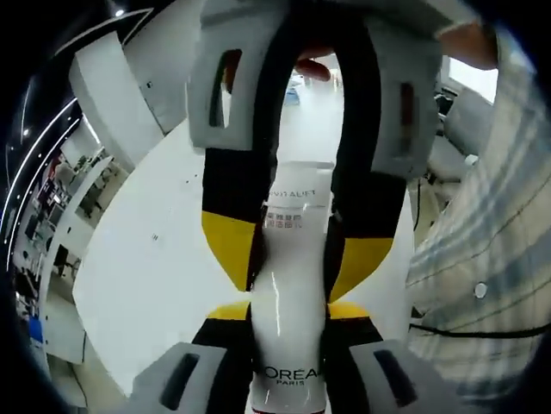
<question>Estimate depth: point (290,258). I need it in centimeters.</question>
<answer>approximately 8.4 centimetres</answer>
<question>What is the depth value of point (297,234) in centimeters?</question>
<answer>approximately 8.9 centimetres</answer>
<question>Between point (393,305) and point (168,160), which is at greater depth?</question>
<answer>point (168,160)</answer>
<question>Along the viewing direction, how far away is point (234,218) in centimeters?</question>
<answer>approximately 6.3 centimetres</answer>
